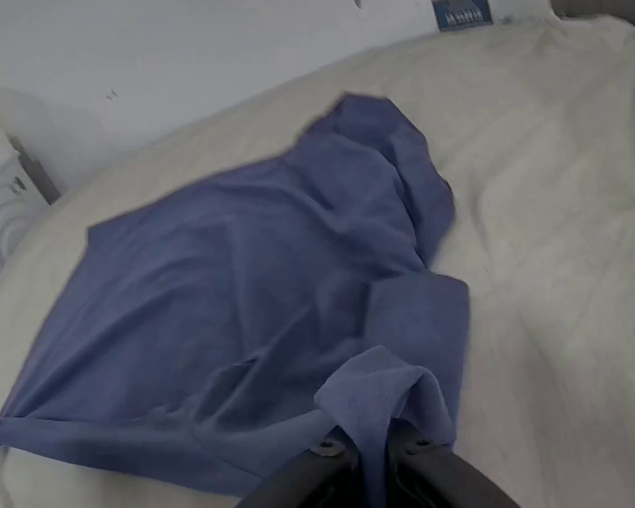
Quick one: depth of the point at (432, 96) in centimetres?
47.7 centimeters
Looking at this photo, would you say the point at (545, 114) is nearer to the camera than the point at (598, 54)? Return a boolean.
true
What's the additional depth of the point at (243, 128) compared with the point at (291, 179) in centimetres?
32.4 centimeters
In this picture, how far from the camera is the point at (356, 0) in centimetres?
93.2 centimeters
depth from camera for the point at (207, 95)
I need it in centimetres.
119.1 centimeters
What is the Euclidean distance between the point at (432, 96) and the point at (356, 0) in centimetres?
72.2 centimeters
Between the point at (207, 95) and the point at (598, 54), how far is it in centimetres?
119.0 centimeters
